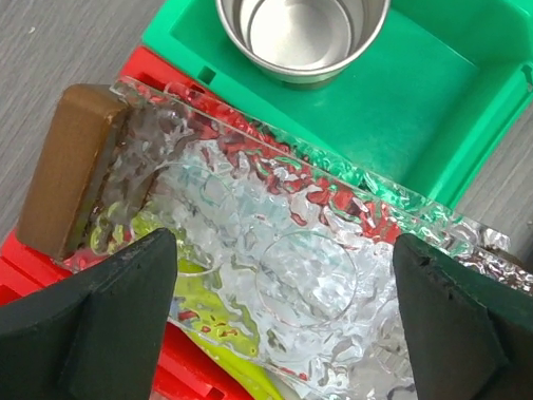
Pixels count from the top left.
Relative to the jaws, the side-to-side position of the yellow-green tube seen at (240, 376) is 0.8 in left.
With the gripper as reference, the red bin seen at (3, 281) sits to the left.
